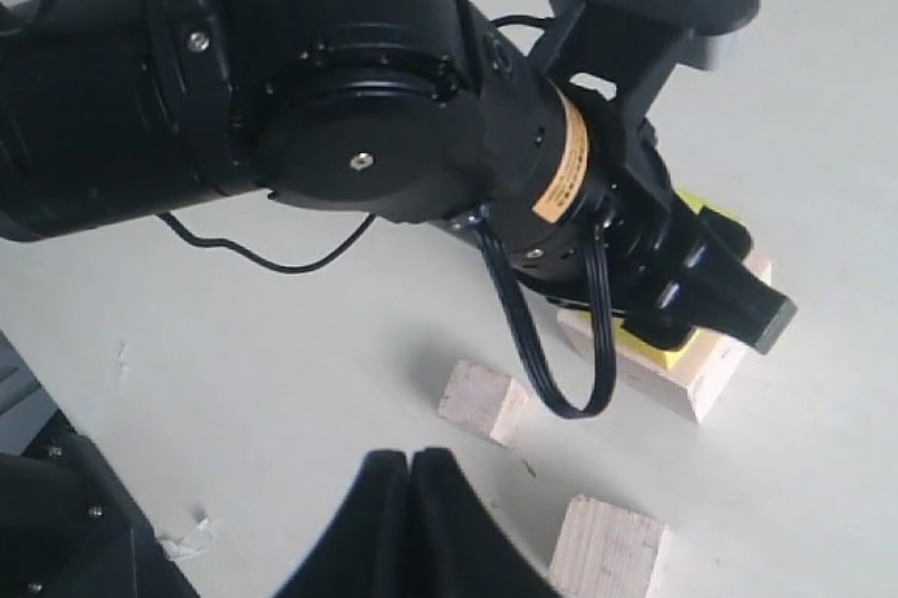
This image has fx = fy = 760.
> hmm, the small cube at (610, 555)... left of my hand or right?
Right.
> With 50 centimetres more along my pointing direction, would I still be short of the small cube at (610, 555)?
No.
> How far above or below the gripper's pointing line does the small cube at (610, 555) sit in the in-hand camera?
19.4 centimetres down.
